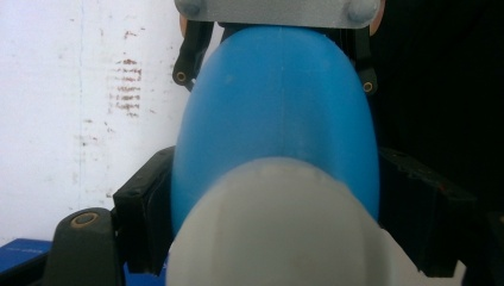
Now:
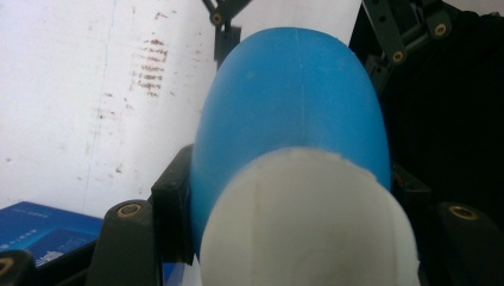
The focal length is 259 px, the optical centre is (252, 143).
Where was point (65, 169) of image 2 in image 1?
[56, 201]
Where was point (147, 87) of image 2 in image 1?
[126, 108]
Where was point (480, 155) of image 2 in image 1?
[474, 134]
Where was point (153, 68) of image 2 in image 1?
[130, 88]
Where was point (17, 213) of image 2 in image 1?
[10, 252]
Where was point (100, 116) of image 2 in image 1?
[83, 143]
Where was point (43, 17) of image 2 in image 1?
[11, 51]
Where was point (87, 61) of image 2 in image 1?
[62, 90]
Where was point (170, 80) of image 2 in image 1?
[148, 98]
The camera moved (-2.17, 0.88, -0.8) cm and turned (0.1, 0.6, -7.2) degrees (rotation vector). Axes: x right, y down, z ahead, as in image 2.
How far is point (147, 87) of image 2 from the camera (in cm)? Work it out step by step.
Same point in image 1: (126, 108)
Lens distortion: small
Without the rotation = (126, 108) rotated by (-0.1, -0.6, 7.2) degrees = (128, 93)
Shift in x = 128 − 147 = -19 px
Pixels from centre = 128 − 252 = -124 px
Depth = (focal length × move right − pixels from centre × move ahead) ÷ shift = (259 × (-2.17) − (-124) × (-0.8)) ÷ (-19) = (-562.03 − 99.2) ÷ (-19) = -661.23 ÷ (-19) = 34.8 cm
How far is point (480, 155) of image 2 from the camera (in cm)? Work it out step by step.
Same point in image 1: (474, 134)
Lens distortion: small
Without the rotation = (474, 134) rotated by (-0.1, -0.6, 7.2) degrees = (469, 162)
Shift in x = 469 − 480 = -11 px
Pixels from centre = 469 − 252 = 217 px
Depth = (focal length × move right − pixels from centre × move ahead) ÷ shift = (259 × (-2.17) − 217 × (-0.8)) ÷ (-11) = (-562.03 − (-173.6)) ÷ (-11) = -388.43 ÷ (-11) = 35.3 cm
